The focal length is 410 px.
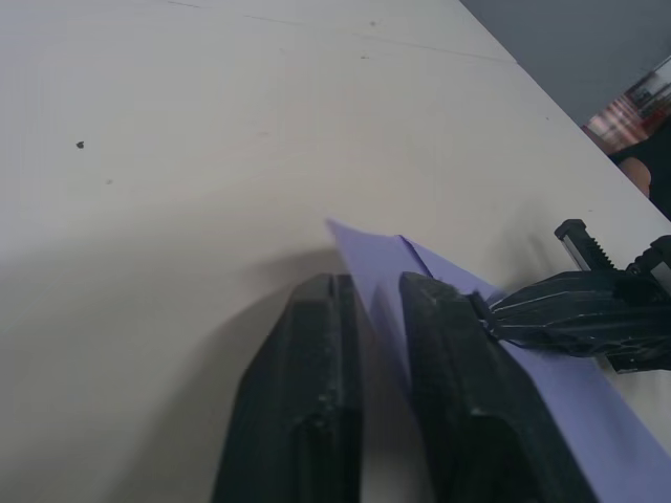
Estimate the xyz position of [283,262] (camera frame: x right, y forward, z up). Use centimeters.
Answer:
(-1.4, 11.3, -0.3)

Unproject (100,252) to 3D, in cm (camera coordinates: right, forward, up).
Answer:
(-5.2, 9.1, 0.0)

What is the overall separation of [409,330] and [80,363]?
0.064 m

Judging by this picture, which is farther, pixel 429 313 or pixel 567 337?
pixel 567 337

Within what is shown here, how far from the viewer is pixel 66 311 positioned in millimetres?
81

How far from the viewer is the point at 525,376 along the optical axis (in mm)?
66

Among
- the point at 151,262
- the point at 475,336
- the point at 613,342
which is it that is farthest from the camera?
the point at 613,342

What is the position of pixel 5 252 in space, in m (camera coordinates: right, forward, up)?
(-0.066, 0.082, 0.000)

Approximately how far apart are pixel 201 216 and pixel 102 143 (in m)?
0.032

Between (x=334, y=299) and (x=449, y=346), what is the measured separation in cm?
2.2

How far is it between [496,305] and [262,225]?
7.6 cm

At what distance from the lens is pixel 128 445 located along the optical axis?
73mm

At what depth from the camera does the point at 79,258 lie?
8.8 centimetres

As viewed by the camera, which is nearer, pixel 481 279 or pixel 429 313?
pixel 429 313

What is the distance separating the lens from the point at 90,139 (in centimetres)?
10.6

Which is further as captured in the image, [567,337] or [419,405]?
[567,337]

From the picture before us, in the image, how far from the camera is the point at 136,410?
77 millimetres

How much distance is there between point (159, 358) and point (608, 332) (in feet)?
0.441

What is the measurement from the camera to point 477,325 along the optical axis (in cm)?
7.1

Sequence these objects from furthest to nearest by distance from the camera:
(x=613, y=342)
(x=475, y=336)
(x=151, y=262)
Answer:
(x=613, y=342), (x=151, y=262), (x=475, y=336)

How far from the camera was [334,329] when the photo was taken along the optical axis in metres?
0.069

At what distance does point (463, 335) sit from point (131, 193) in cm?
8.6

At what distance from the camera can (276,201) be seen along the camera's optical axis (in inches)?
4.91
